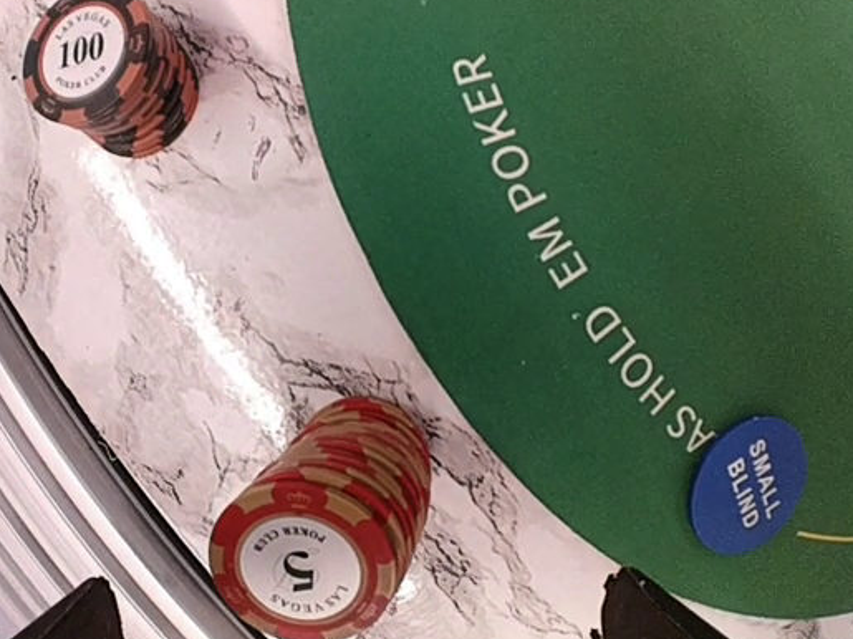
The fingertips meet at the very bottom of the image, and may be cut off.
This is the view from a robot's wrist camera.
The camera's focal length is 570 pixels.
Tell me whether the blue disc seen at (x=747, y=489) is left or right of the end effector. right
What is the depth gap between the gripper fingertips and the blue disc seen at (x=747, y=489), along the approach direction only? 2.0 inches
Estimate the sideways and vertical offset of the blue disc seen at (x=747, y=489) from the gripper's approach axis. right by 5.0 inches / down by 1.0 inches
